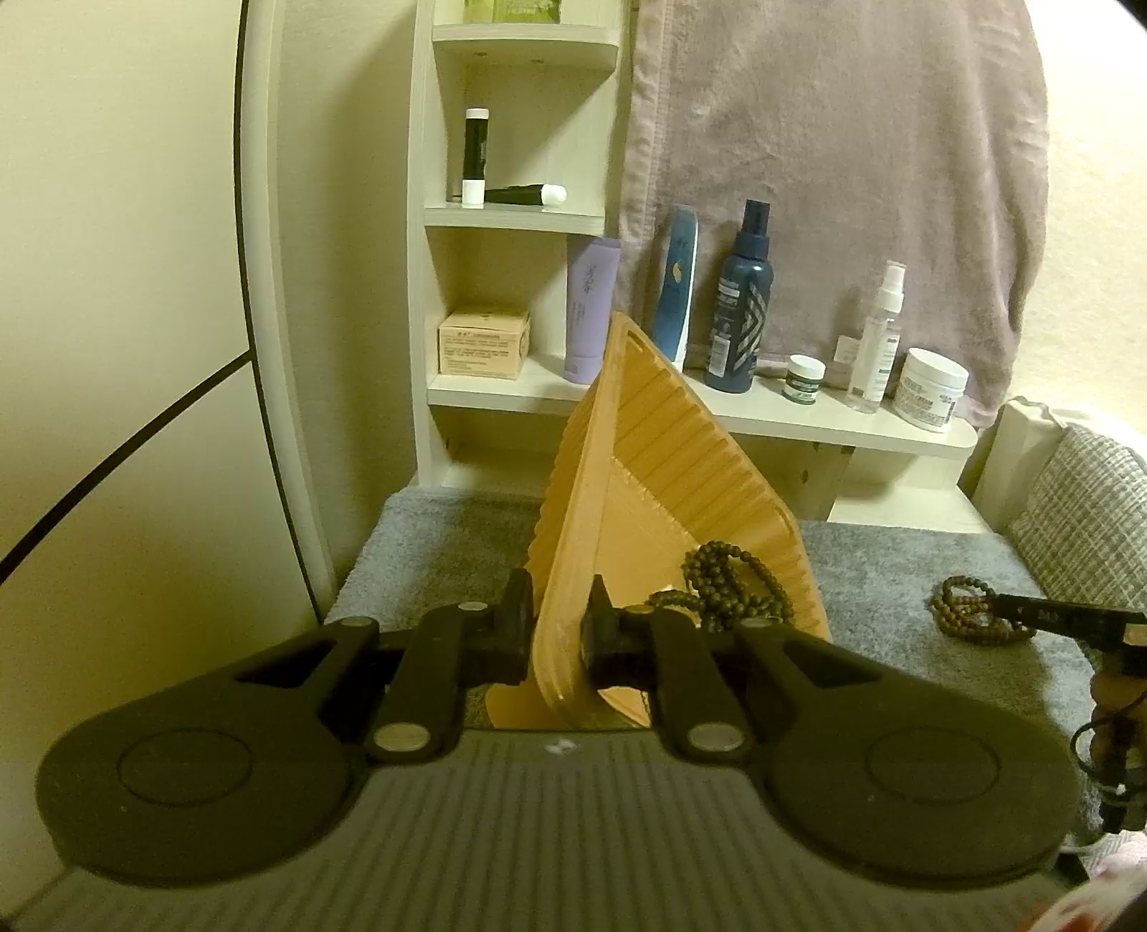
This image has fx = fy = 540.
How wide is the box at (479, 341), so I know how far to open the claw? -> 0.068 meters.
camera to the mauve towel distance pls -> 0.319 meters.
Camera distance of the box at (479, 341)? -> 0.391 meters.
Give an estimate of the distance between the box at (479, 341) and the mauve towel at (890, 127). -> 0.391 meters.
